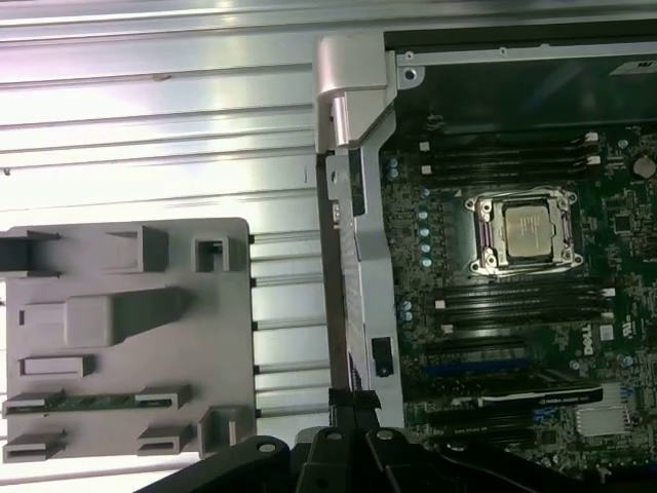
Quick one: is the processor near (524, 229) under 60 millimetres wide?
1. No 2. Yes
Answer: 2
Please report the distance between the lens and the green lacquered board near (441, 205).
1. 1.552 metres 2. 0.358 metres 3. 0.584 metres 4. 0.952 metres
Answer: 2
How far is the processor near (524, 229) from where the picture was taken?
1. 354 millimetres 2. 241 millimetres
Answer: 1
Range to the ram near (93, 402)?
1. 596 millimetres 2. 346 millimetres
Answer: 2
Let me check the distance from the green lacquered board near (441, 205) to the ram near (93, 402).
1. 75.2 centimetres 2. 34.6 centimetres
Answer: 2
